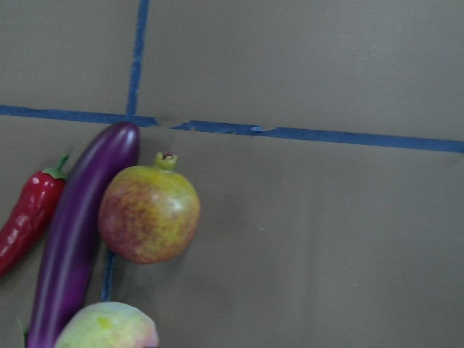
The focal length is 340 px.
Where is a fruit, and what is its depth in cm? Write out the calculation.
Position in the image: (148, 215)
Edges: (101, 237), (195, 190)
Apparent size = sqrt((195 - 101)^2 + (237 - 190)^2) = 105 px
Physical size: about 7.7 cm
Depth = focal length * physical size / apparent size = 340 * 7.7 / 105 = 24.9 cm
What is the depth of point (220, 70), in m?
0.313
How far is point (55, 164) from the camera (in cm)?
32.6
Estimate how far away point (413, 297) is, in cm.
27.3
